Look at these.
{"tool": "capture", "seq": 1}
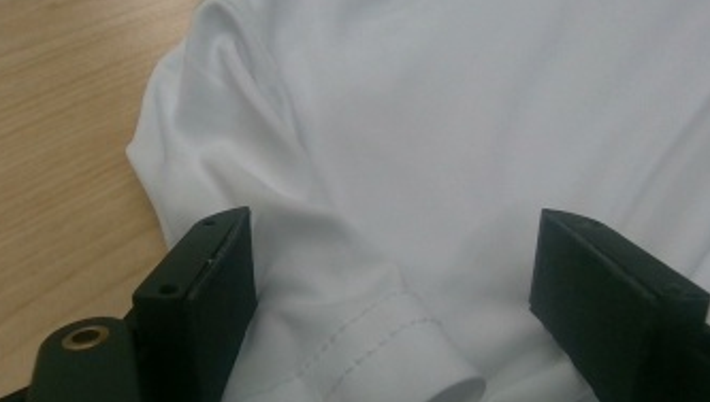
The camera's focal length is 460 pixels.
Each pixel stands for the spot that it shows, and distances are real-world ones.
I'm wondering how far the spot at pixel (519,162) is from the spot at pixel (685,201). 3.8 cm
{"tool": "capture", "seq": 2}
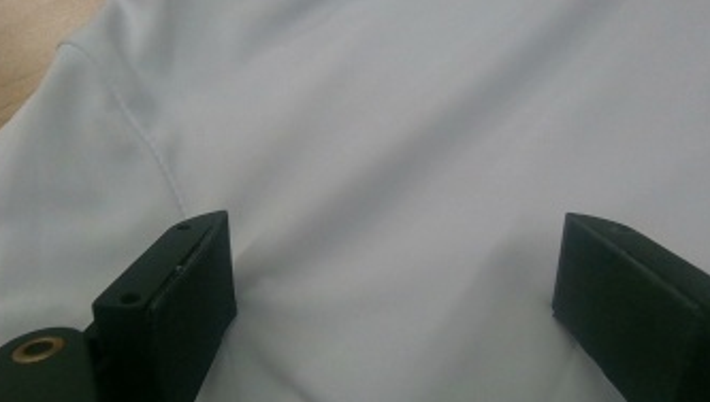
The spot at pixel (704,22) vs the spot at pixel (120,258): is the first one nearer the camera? Nope
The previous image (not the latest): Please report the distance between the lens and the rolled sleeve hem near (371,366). 8.0 cm
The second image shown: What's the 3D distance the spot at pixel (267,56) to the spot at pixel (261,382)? 9.8 cm
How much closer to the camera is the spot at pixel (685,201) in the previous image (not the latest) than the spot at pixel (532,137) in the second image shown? 2.4 cm
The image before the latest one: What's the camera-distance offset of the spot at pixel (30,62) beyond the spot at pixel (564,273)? 6.1 cm
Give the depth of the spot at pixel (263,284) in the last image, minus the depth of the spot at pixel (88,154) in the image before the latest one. -2.0 cm
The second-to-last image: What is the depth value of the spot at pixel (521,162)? 11.5 cm
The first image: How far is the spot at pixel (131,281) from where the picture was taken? 10.9 cm
